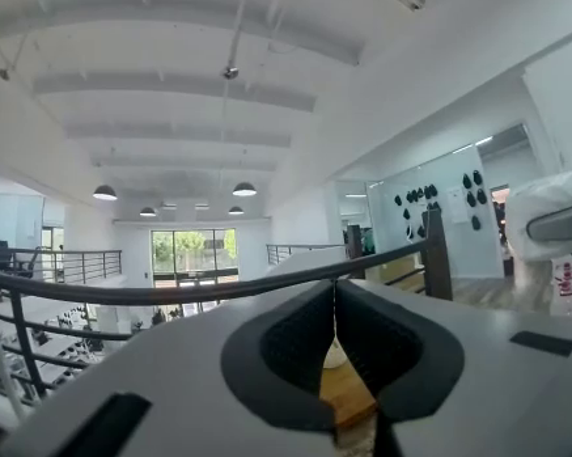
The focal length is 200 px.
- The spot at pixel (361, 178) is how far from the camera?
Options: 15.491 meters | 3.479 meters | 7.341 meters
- 3.479 meters
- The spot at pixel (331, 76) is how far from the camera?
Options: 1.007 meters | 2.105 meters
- 2.105 meters
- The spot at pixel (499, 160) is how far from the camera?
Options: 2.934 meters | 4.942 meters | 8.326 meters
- 2.934 meters
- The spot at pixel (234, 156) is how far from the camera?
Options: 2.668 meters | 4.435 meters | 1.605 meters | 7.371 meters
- 4.435 meters
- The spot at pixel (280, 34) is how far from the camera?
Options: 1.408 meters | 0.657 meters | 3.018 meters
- 1.408 meters
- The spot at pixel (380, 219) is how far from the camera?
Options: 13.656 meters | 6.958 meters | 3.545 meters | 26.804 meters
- 3.545 meters
